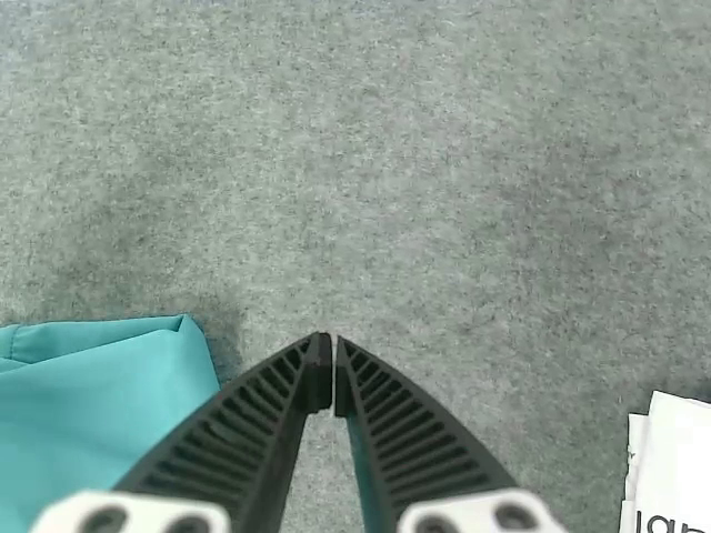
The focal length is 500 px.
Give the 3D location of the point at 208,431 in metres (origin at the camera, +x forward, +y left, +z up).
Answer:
(0.094, 0.027, -0.032)

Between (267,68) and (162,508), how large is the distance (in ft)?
1.112

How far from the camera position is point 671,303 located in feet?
1.000

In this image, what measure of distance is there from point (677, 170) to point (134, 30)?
1.276 feet

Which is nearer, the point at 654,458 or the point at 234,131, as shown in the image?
the point at 654,458

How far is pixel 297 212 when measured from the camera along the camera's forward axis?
0.339 m

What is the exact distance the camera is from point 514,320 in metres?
0.311

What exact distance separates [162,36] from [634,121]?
335 mm

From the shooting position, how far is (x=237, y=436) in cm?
9.2

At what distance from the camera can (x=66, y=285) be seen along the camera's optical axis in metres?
0.348

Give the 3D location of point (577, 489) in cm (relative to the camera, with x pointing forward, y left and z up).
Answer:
(29.1, -13.0, -13.0)

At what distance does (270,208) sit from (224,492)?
0.898 feet

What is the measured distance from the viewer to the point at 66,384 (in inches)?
12.27

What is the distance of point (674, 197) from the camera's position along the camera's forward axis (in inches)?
12.45

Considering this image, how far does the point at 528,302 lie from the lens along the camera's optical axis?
12.32 inches

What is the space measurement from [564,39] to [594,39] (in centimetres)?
1.9

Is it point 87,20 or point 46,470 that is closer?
point 46,470

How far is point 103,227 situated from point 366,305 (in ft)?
0.628

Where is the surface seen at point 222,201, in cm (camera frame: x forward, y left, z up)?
(34.6, 8.8, 4.2)

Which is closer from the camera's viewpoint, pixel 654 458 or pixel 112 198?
pixel 654 458

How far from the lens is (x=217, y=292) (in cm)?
33.5
